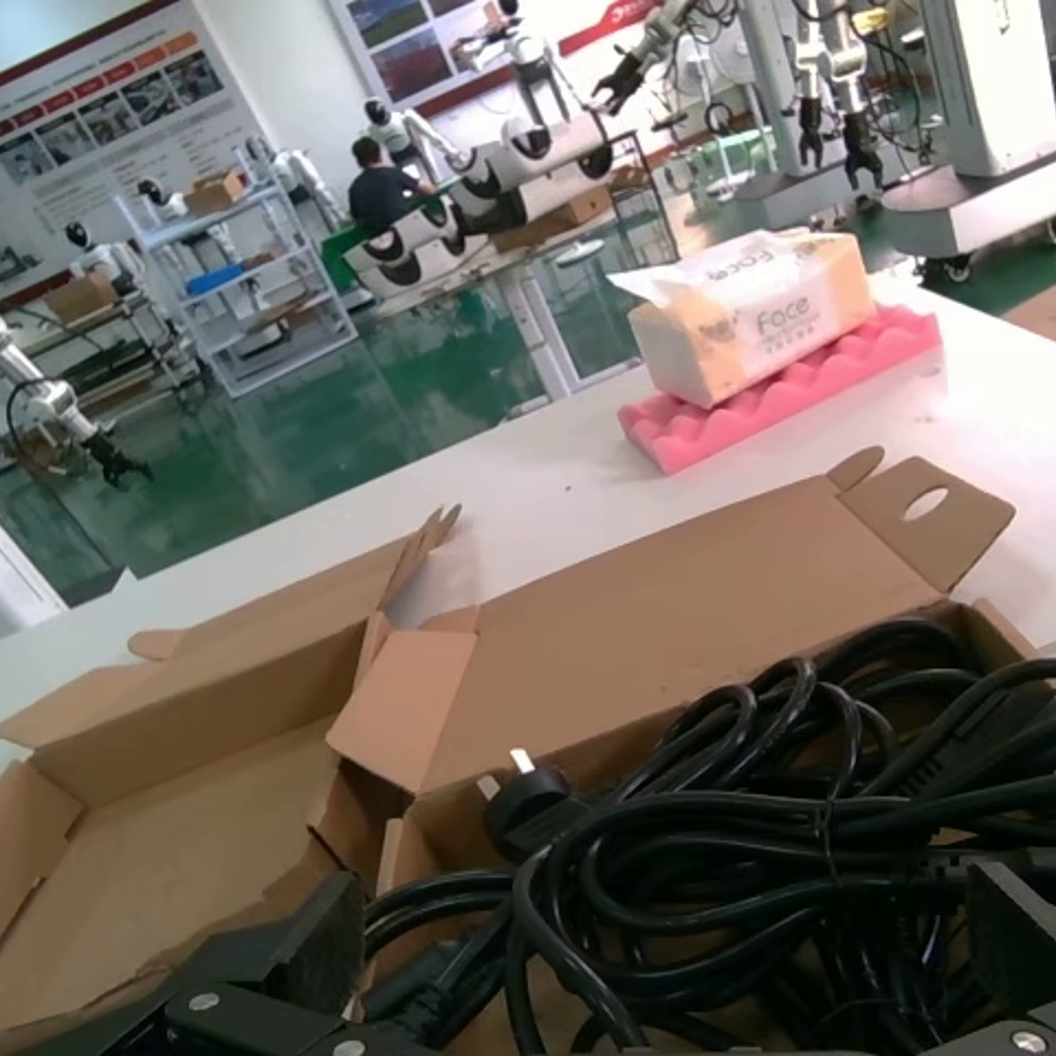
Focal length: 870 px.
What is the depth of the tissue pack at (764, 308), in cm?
64.4
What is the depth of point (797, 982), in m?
0.249
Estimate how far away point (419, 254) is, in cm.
201.5
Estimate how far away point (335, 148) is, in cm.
632.8
